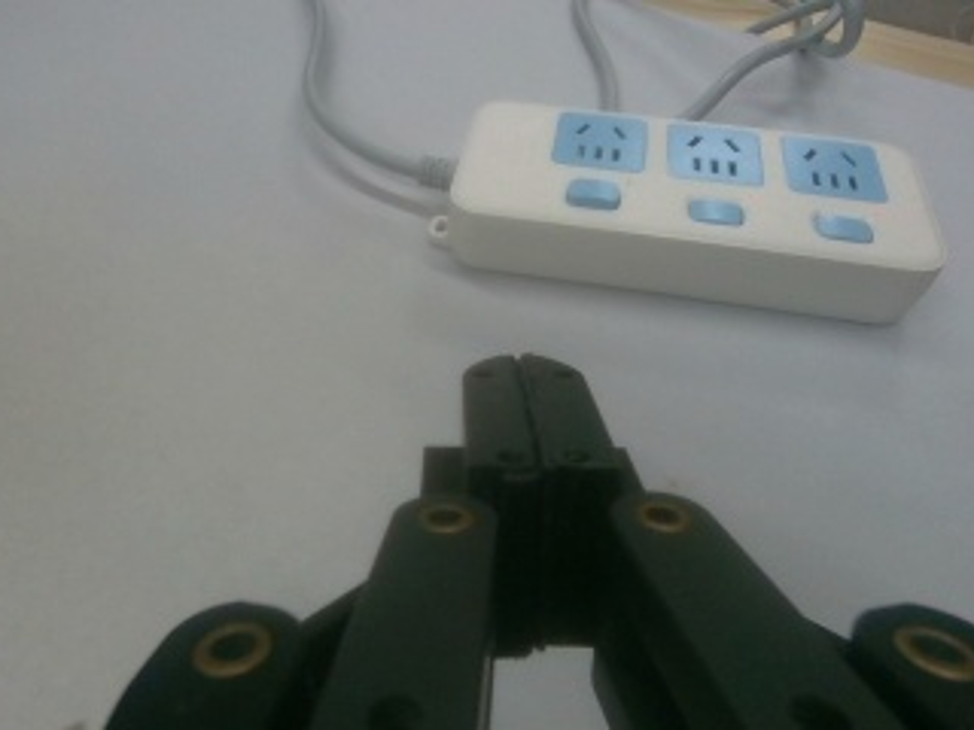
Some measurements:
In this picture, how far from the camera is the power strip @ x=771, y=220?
~0.223 meters
